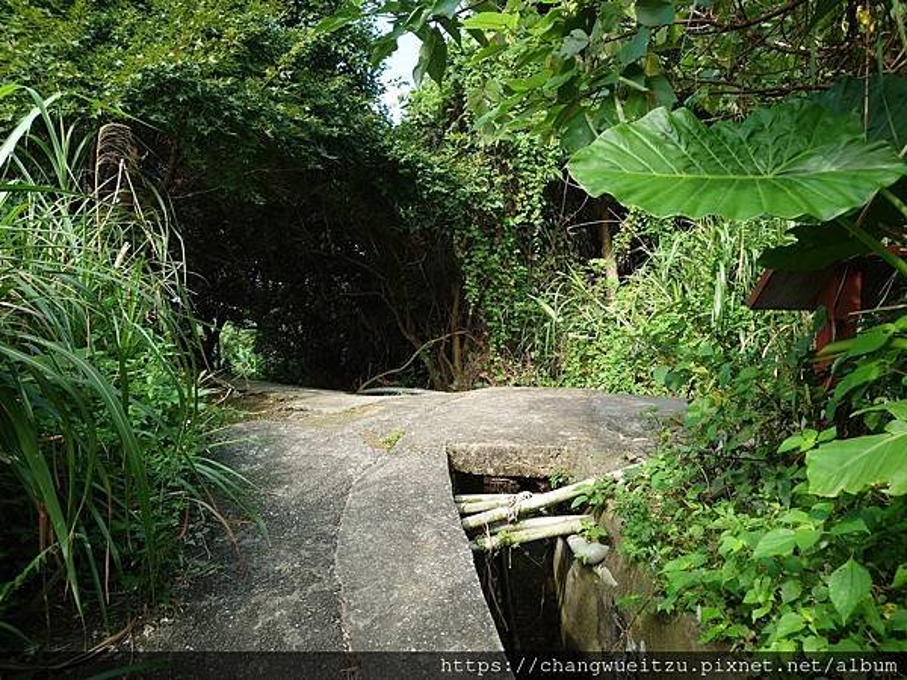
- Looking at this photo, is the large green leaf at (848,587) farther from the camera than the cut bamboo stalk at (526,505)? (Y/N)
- N
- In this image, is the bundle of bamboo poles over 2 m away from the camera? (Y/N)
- Y
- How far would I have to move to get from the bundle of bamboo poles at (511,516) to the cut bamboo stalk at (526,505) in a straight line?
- Roughly 0.08 m
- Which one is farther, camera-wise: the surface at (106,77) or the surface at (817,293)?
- The surface at (106,77)
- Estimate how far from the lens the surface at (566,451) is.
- Roughly 3.01 m
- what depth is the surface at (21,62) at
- Roughly 3.52 m
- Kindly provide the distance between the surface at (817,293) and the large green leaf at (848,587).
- Roughly 1.02 m
